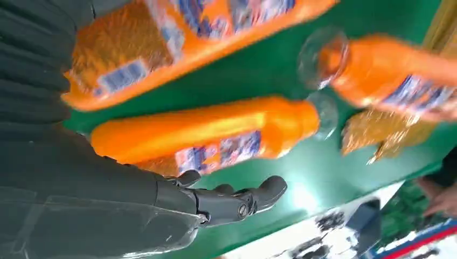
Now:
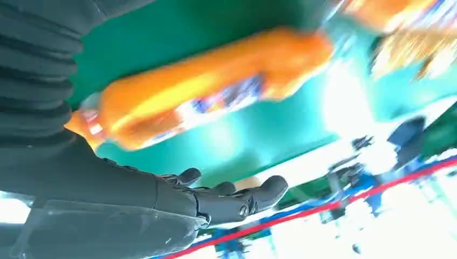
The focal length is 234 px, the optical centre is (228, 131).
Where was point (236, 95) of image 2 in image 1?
[233, 149]
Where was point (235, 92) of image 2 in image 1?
[232, 146]
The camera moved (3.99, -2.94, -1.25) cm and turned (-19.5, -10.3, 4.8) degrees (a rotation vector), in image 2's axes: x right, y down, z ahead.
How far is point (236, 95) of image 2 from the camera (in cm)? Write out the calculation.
In image 1: (233, 149)
Lens distortion: small
Without the rotation = (233, 149) rotated by (19.5, 10.3, -4.8) degrees = (275, 65)
Disparity in x = 275 - 236 = 39 px
Pixels from centre = 275 - 228 = 47 px
Depth = (focal length * move right - pixels from centre * move ahead) / disparity = (234 * 3.99 - 47 * (-1.25)) / 39 = (933.66 - (-58.75)) / 39 = 992.41 / 39 = 25.4 cm
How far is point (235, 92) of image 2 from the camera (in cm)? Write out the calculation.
In image 1: (232, 146)
Lens distortion: small
Without the rotation = (232, 146) rotated by (19.5, 10.3, -4.8) degrees = (274, 62)
Disparity in x = 274 - 235 = 39 px
Pixels from centre = 274 - 228 = 46 px
Depth = (focal length * move right - pixels from centre * move ahead) / disparity = (234 * 3.99 - 46 * (-1.25)) / 39 = (933.66 - (-57.5)) / 39 = 991.16 / 39 = 25.4 cm
